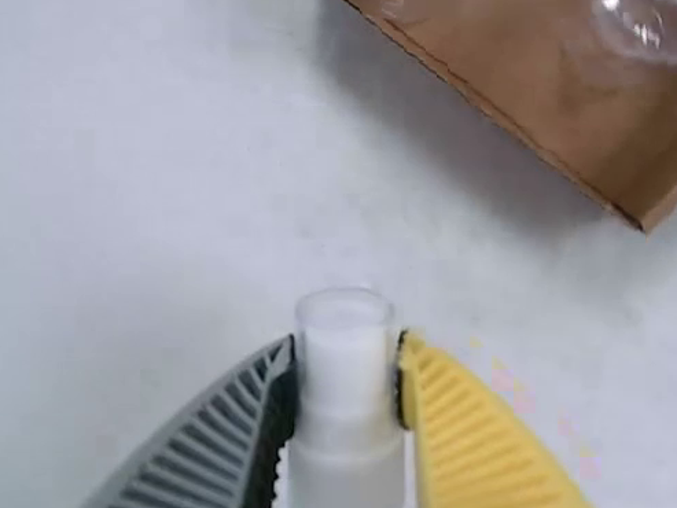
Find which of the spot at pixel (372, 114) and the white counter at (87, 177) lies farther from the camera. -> the white counter at (87, 177)
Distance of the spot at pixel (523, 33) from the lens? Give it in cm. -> 24.5 centimetres
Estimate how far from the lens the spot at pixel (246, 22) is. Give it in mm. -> 278 millimetres
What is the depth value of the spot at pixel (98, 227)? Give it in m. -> 0.315 metres
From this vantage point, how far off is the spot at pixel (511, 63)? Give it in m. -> 0.248 metres
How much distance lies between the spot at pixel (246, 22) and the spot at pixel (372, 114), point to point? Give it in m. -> 0.071 metres
